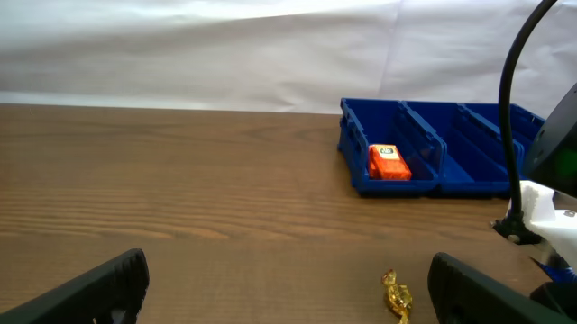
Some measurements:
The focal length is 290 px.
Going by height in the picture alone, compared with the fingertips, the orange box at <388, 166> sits higher.
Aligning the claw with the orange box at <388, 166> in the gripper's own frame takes 11.8 cm to the right and 9.7 cm down.
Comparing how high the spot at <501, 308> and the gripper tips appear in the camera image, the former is lower.
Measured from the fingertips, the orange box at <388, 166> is 31.1 cm away.
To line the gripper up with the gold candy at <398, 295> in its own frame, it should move 9.5 cm to the right and 14.5 cm down.
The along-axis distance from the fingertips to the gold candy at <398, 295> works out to 11.2 cm.
